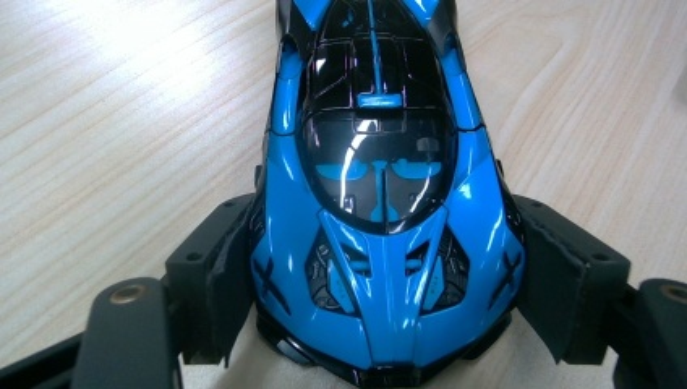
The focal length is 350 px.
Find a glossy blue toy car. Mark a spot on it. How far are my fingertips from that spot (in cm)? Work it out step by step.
Where the fingertips would meet: pixel (375, 214), depth ≈ 11.2 cm
Glossy blue toy car: pixel (388, 252), depth ≈ 7.3 cm
Forward = object depth − fingertip depth = 7.3 − 11.2 = -3.9 cm
Right of the fingertips ≈ -0.1 cm
Down from the fingertips ≈ 0.5 cm
Distance = √(forward² + right² + down²) = √((-3.9)² + (-0.1)² + 0.5²) = 3.9 cm
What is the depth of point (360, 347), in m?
0.068
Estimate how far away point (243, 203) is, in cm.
8.6
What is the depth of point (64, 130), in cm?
13.2
